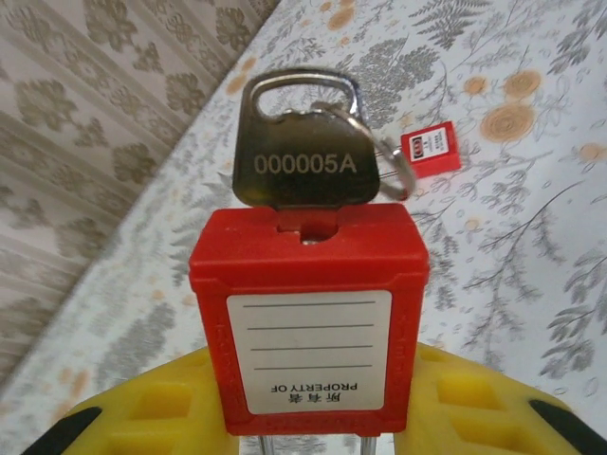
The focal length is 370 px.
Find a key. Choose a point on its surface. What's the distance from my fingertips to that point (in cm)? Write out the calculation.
Where the fingertips would meet: at (313, 363), depth ≈ 9.4 cm
Key: at (298, 160), depth ≈ 6.3 cm
Forward = object depth - fingertip depth = 6.3 - 9.4 = -3.1 cm
Right of the fingertips ≈ -0.3 cm
Down from the fingertips ≈ -4.6 cm
Distance = sqrt(forward^2 + right^2 + down^2) = sqrt((-3.1)^2 + (-0.3)^2 + (-4.6)^2) = 5.6 cm
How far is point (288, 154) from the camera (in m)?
0.062
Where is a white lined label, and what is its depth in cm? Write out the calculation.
Pixel: (313, 350)
Edges: (237, 355), (386, 350)
Size in the image = sqrt((386 - 237)^2 + (355 - 350)^2) = 149 px
Real size ≈ 2.6 cm
Distance from the camera = focal length * real size / size in the image = 370 * 2.6 / 149 = 6.5 cm
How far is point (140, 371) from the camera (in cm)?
39.5
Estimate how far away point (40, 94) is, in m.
0.476
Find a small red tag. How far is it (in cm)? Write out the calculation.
Pixel: (431, 149)
Edges: (406, 156), (458, 144)
Size in the image = sqrt((458 - 406)^2 + (156 - 144)^2) = 53 px
Real size ≈ 4.2 cm
Distance from the camera = focal length * real size / size in the image = 370 * 4.2 / 53 = 29.3 cm
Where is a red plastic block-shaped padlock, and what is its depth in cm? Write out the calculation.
Pixel: (313, 324)
Edges: (203, 320), (418, 320)
Size in the image = 418 - 203 = 215 px
Real size ≈ 3.6 cm
Distance from the camera = focal length * real size / size in the image = 370 * 3.6 / 215 = 6.2 cm
